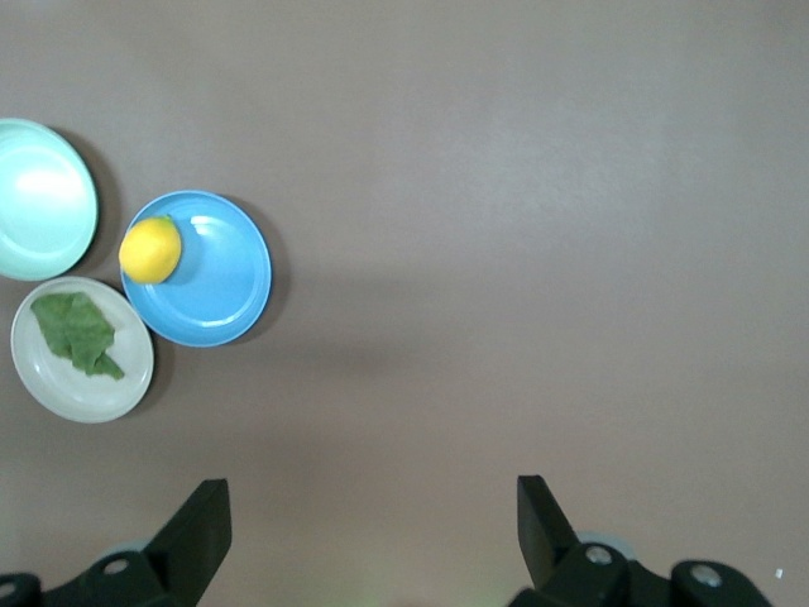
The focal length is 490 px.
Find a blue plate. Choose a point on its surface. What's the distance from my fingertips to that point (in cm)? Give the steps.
Where the fingertips would meet: at (375, 483), depth ≈ 16.4 cm
Blue plate: at (215, 296), depth ≈ 63.3 cm
Ahead = object depth − fingertip depth = 63.3 − 16.4 = 46.9 cm
Right of the fingertips ≈ -23.9 cm
Down from the fingertips ≈ -7.1 cm
Distance = √(ahead² + right² + down²) = √(46.9² + (-23.9)² + (-7.1)²) = 53.1 cm
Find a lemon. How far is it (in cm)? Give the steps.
Position in the image: (149, 249)
Edge pixels: (150, 218), (150, 282)
Size in the image = 282 − 218 = 64 px
Actual size ≈ 7.6 cm
Distance = focal length × actual size / size in the image = 490 × 7.6 / 64 = 58.2 cm
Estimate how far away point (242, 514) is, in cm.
69.1
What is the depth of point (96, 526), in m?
0.721
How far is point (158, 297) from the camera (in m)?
0.634
